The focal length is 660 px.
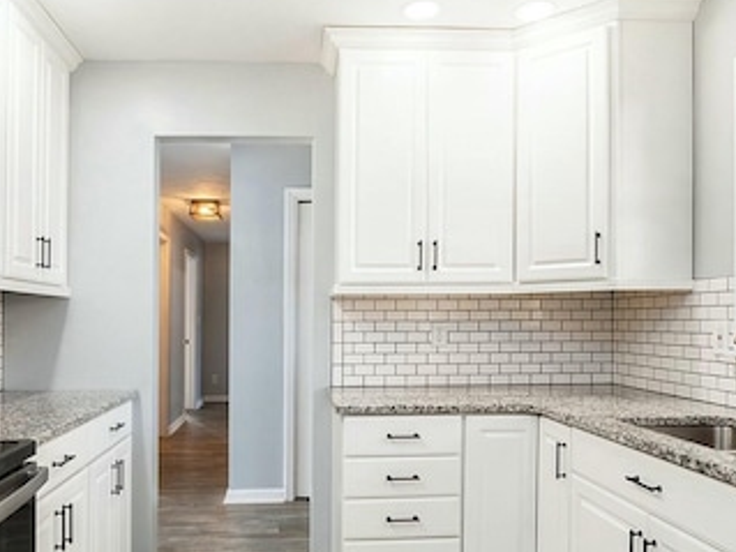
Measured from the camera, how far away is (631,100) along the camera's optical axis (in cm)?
268

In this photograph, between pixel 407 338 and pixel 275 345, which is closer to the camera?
pixel 407 338

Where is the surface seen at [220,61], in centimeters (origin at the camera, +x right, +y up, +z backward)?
(-71, 101, -314)

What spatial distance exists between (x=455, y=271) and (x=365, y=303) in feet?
1.55

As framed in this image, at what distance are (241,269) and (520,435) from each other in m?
2.62

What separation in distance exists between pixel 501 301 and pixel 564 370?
44 cm

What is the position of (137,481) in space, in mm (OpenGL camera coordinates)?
(-1090, -970, -2981)

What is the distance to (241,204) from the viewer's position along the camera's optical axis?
4.52 metres

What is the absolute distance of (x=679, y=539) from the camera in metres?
1.66

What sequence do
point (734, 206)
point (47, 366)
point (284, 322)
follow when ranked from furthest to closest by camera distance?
point (284, 322) → point (47, 366) → point (734, 206)

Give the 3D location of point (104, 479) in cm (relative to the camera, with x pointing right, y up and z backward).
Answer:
(-102, -79, -244)

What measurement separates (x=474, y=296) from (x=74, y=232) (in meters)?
1.89

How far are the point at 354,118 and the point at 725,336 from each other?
5.41ft

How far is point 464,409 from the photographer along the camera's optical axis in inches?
99.1

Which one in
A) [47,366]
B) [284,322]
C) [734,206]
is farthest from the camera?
[284,322]

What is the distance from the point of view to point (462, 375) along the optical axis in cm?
311

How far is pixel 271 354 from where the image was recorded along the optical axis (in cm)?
460

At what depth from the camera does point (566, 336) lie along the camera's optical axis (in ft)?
10.4

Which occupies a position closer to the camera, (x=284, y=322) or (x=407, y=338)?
(x=407, y=338)

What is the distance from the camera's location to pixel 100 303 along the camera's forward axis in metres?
3.02

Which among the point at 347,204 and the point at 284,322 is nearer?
the point at 347,204

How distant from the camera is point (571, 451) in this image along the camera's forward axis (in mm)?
2293

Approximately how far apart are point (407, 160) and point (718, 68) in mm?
1192
